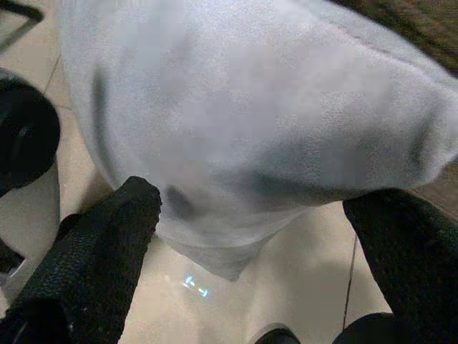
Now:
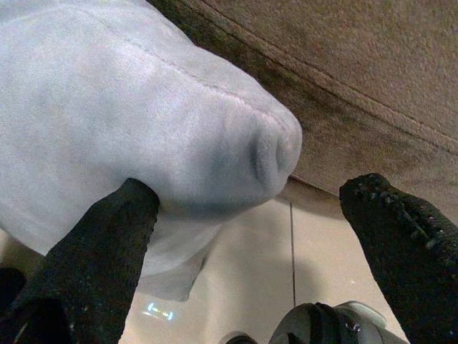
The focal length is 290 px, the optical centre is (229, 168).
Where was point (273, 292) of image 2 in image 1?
[324, 294]
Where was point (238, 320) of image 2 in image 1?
[283, 313]
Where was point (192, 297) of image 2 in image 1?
[241, 280]
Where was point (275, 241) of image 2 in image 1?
[335, 242]
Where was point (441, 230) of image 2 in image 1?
on the gripper
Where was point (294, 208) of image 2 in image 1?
hidden
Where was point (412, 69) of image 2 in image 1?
out of view
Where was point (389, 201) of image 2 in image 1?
on the gripper
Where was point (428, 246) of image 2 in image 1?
on the gripper
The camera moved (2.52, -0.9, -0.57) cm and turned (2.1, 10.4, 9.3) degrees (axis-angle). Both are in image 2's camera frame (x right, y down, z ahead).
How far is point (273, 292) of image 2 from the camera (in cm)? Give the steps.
In image 1: (324, 294)
Lens distortion: small
Without the rotation = (324, 294) rotated by (-2.1, -10.4, -9.3) degrees = (289, 288)
Shift in x = 289 − 273 = 16 px
Pixels from centre = 289 − 229 = 60 px
Depth = (focal length × move right − pixels from centre × move ahead) ÷ shift = (290 × 2.52 − 60 × (-0.57)) ÷ 16 = (730.8 − (-34.2)) ÷ 16 = 765 ÷ 16 = 47.8 cm
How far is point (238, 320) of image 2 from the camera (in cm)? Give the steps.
In image 1: (283, 313)
Lens distortion: small
Without the rotation = (283, 313) rotated by (-2.1, -10.4, -9.3) degrees = (254, 316)
Shift in x = 254 − 238 = 16 px
Pixels from centre = 254 − 229 = 25 px
Depth = (focal length × move right − pixels from centre × move ahead) ÷ shift = (290 × 2.52 − 25 × (-0.57)) ÷ 16 = (730.8 − (-14.25)) ÷ 16 = 745.05 ÷ 16 = 46.6 cm
